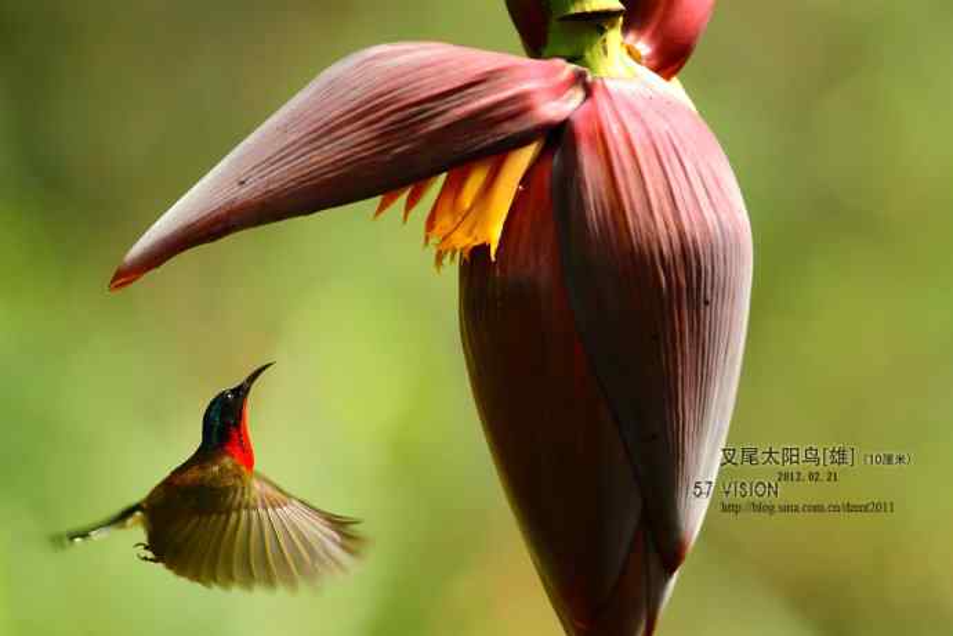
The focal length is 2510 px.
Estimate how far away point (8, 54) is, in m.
1.079
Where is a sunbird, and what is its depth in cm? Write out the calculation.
Location: (232, 515)
Edge pixels: (152, 490), (357, 553)
Apparent size = √((357 − 152)² + (553 − 490)²) = 214 px
True size ≈ 6.8 cm
Depth = focal length × true size / apparent size = 2510 × 6.8 / 214 = 79.8 cm
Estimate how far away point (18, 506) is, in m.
1.002
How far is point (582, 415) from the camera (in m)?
0.578
